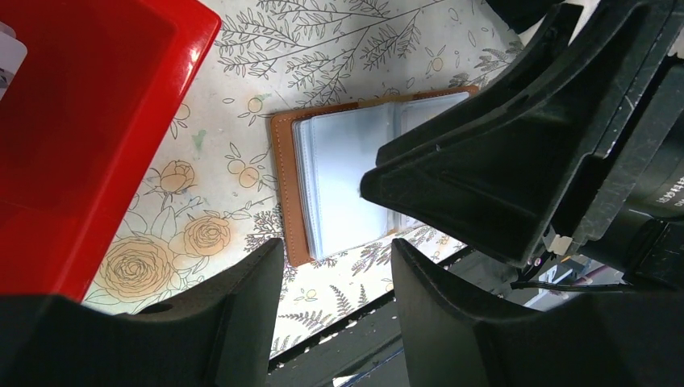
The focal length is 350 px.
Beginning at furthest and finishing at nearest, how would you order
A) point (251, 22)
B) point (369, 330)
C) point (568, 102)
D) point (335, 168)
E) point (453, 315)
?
point (369, 330) → point (335, 168) → point (251, 22) → point (568, 102) → point (453, 315)

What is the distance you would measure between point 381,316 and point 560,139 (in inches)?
8.51

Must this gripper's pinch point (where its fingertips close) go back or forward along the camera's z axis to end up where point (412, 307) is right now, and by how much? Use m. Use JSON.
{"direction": "back", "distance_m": 0.044}

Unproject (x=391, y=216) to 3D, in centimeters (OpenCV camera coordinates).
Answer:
(3.5, 1.4, 25.7)

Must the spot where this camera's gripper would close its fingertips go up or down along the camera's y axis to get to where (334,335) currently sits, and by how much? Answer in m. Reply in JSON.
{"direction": "down", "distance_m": 0.094}

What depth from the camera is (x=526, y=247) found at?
0.461 ft

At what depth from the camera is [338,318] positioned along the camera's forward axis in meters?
0.278

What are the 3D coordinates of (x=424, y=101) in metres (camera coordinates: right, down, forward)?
(0.054, -0.065, 0.233)

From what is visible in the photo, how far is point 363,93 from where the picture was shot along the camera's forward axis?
0.224 meters

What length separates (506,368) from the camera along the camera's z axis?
5.3 cm

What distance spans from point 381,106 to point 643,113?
0.133 metres

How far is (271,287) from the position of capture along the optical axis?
12.0 centimetres

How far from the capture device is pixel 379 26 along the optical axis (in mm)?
214

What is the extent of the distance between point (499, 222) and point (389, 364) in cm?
22.8

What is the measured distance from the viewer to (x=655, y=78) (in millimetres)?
112

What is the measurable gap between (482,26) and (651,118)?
0.168 meters

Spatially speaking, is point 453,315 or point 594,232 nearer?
point 453,315

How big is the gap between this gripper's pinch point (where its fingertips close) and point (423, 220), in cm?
4.3

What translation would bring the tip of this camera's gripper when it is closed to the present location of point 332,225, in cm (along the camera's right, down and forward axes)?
(-0.5, 0.0, 8.4)

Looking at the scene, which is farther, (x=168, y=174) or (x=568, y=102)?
(x=168, y=174)

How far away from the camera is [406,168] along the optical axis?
0.159 m

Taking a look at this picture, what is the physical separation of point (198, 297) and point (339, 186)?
0.497 feet

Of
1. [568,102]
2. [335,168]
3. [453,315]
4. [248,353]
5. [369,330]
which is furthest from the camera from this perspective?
[369,330]

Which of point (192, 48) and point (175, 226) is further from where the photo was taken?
point (175, 226)

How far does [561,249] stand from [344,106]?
5.53 inches

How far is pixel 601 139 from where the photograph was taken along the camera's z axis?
11.6 cm

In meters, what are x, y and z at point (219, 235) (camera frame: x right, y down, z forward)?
(-0.075, 0.023, 0.210)
